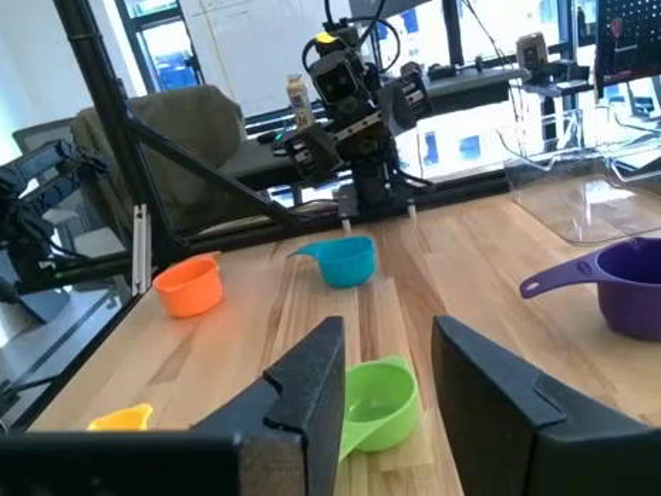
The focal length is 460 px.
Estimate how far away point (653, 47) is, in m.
2.05
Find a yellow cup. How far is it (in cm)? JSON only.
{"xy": [124, 419], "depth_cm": 36.8}
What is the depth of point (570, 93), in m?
2.22
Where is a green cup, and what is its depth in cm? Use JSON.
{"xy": [380, 383], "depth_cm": 34.7}
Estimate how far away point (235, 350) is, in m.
0.48
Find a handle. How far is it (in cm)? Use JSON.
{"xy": [579, 270], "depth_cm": 36.9}
